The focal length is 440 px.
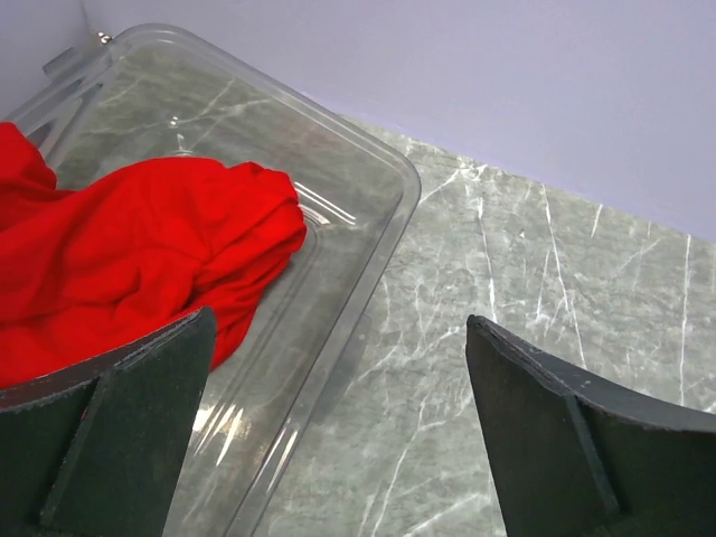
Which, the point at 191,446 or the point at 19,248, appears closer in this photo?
the point at 19,248

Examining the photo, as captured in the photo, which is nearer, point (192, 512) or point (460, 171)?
point (192, 512)

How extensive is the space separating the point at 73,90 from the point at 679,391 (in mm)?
694

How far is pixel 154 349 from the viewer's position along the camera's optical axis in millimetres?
107

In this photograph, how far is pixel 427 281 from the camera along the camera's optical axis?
47.5cm

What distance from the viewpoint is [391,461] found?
38.8cm

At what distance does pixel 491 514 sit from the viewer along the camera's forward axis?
39.2cm

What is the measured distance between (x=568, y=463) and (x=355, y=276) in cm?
38.0

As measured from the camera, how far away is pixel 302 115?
42.3 centimetres

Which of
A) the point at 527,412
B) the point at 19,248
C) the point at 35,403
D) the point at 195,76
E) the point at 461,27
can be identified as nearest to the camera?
the point at 35,403

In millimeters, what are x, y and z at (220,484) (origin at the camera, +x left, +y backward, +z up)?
(108, -346, -170)

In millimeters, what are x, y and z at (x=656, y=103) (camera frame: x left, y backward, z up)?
(-322, -464, 180)

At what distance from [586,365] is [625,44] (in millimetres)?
330

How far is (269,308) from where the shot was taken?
415mm

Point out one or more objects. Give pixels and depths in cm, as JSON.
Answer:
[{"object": "t-shirt", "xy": [134, 257], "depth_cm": 34.6}, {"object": "bin", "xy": [380, 241], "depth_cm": 37.8}]

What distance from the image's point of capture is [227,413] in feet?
1.209

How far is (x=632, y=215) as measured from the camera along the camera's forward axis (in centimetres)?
60.9

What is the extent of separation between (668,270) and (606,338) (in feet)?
0.553
